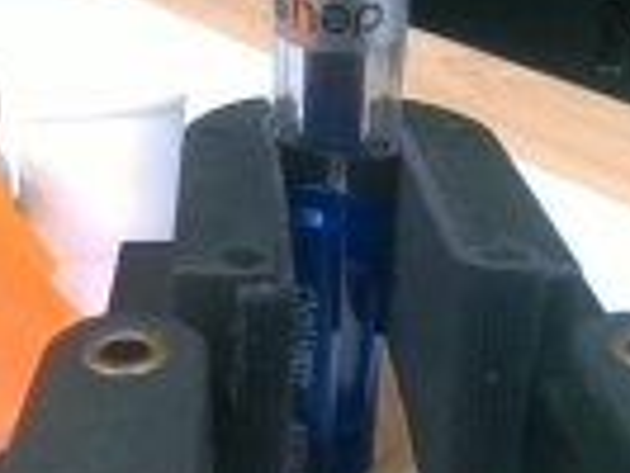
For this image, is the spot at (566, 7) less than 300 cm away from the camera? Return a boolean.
True

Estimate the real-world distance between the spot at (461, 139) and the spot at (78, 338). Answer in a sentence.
In the real scene, the spot at (461, 139) and the spot at (78, 338) are separated by 4.0 cm, point to point.

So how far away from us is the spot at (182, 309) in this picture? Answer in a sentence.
From the lens, the spot at (182, 309) is about 7.2 cm away.

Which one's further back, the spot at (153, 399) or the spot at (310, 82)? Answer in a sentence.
In this photo, of the spot at (153, 399) and the spot at (310, 82), the more distant one is the spot at (310, 82).

